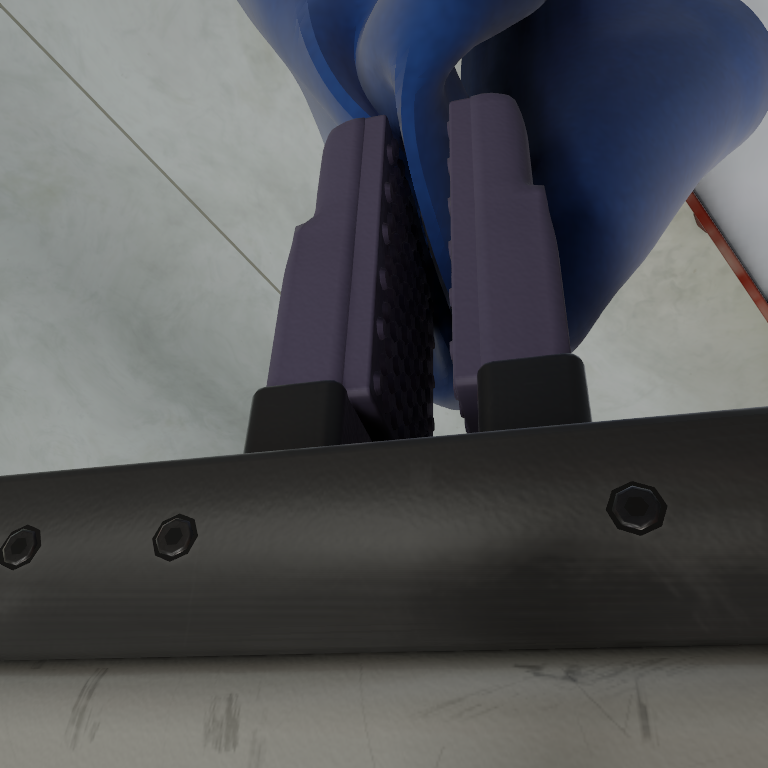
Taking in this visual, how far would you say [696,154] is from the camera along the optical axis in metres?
0.169

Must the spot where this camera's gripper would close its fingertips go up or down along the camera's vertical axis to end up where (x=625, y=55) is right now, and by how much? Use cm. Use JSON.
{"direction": "up", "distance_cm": 4.4}

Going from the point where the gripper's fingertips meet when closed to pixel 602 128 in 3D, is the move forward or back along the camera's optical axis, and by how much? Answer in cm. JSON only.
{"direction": "forward", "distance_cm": 2.7}

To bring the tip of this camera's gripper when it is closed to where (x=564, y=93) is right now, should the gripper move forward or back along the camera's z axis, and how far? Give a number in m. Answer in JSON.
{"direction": "forward", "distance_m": 0.036}

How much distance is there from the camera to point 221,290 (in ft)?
4.323

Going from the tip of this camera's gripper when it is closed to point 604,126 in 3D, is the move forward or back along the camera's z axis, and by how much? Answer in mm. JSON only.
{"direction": "forward", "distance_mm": 27}

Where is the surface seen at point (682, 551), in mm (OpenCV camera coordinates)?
(24, 13, 59)

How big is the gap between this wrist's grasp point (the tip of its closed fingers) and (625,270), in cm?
4.7

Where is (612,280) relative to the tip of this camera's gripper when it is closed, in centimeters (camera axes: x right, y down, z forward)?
(3.6, 1.2, 1.9)

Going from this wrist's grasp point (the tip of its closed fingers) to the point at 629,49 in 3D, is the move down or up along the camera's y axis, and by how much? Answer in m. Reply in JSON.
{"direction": "up", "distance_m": 0.046}

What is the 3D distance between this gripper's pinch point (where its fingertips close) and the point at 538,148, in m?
0.041

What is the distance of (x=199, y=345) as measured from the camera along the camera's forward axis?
54.76 inches

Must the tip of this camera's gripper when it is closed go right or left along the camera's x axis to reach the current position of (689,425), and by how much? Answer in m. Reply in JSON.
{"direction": "right", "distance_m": 0.017}

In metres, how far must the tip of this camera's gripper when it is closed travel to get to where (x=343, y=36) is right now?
0.034

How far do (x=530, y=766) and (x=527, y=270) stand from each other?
0.178ft

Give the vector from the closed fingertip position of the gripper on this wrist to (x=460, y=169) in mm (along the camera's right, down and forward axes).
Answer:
(1, 3, -26)

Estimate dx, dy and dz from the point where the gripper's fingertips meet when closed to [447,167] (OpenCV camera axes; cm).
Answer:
(0.0, -0.2, -1.1)

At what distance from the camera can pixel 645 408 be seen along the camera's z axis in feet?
4.351

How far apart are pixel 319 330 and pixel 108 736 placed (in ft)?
0.160
